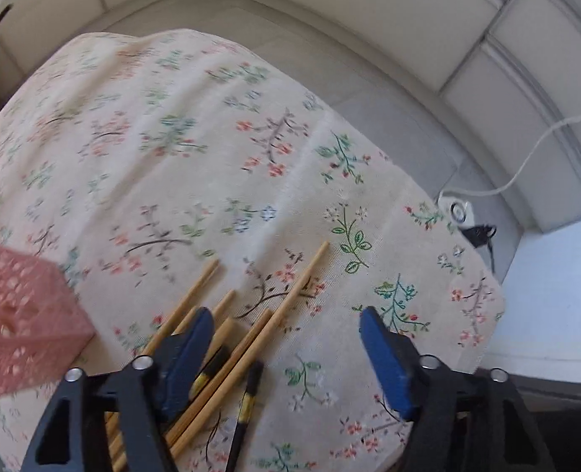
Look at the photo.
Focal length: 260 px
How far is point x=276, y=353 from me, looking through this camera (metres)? 0.14 metres.
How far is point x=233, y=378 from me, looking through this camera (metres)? 0.13 metres.
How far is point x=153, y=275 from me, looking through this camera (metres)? 0.15 metres.
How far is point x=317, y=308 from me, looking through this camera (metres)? 0.15 metres.
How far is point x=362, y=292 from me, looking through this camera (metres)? 0.16 metres.
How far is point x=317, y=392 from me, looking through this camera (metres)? 0.14 metres.
